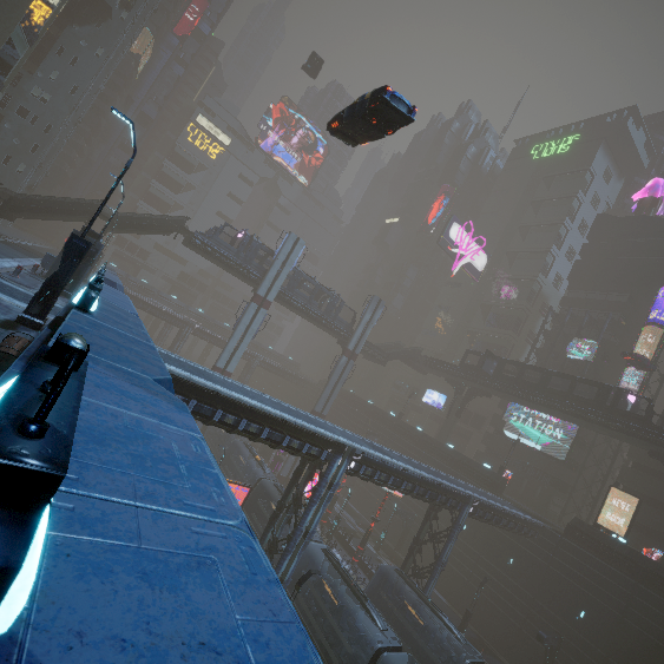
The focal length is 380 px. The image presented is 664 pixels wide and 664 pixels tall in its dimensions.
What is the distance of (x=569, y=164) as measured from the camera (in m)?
73.3

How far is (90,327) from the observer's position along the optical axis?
4.88 meters

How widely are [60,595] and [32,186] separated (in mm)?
69274

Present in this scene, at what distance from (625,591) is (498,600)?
433 inches

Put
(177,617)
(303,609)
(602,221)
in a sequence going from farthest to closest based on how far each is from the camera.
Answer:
(602,221), (303,609), (177,617)

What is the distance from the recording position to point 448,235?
70.7 m

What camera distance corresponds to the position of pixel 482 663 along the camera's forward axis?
21.2m

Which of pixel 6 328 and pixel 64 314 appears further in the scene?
pixel 6 328

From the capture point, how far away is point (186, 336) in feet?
212

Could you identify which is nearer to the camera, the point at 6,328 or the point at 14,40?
the point at 6,328

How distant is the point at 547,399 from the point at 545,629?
21.2 meters

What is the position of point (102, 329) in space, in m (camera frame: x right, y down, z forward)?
(-3.05, -0.03, 5.13)

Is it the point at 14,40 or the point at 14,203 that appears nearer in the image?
the point at 14,203

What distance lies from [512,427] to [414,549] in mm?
29576

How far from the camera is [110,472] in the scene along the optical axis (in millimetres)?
1796

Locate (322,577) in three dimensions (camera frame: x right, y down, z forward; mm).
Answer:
(-529, 14615, 22308)

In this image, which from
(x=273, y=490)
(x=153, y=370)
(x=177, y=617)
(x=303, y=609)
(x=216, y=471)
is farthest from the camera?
(x=273, y=490)

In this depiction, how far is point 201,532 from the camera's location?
1.69m

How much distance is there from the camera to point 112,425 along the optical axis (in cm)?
233

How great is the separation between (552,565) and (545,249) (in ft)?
177

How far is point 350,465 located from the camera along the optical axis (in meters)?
22.7

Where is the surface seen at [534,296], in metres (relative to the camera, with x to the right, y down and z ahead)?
(37.28, -6.43, 68.14)

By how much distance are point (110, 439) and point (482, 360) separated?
173 feet
